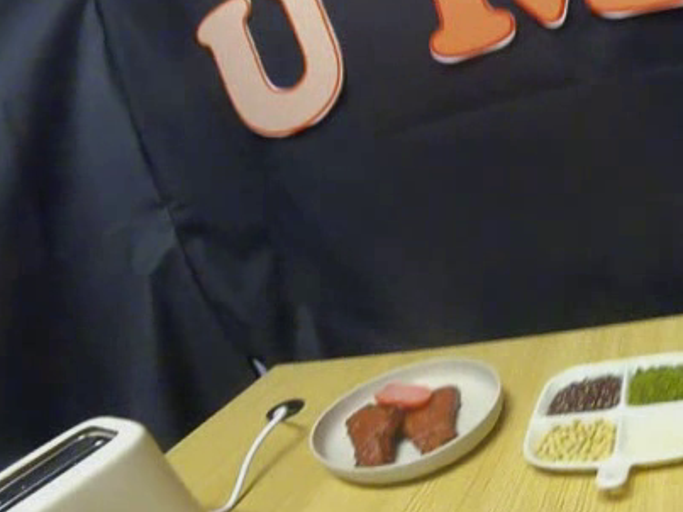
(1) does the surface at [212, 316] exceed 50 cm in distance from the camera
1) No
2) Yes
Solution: 2)
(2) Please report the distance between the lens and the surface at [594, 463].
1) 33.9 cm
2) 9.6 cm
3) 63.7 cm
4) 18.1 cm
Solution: 1)
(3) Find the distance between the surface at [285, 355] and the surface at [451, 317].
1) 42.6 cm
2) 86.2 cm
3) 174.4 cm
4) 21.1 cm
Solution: 1)
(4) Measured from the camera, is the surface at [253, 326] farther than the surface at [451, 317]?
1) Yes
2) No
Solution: 1)
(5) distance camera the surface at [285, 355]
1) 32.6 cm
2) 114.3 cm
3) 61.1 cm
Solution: 2)
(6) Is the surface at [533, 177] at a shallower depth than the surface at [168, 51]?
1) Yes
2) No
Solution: 1)
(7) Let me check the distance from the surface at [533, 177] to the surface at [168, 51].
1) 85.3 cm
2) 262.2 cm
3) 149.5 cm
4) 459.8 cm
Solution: 1)
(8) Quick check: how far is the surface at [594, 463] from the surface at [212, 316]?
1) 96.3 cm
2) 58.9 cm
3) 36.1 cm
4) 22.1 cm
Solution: 1)
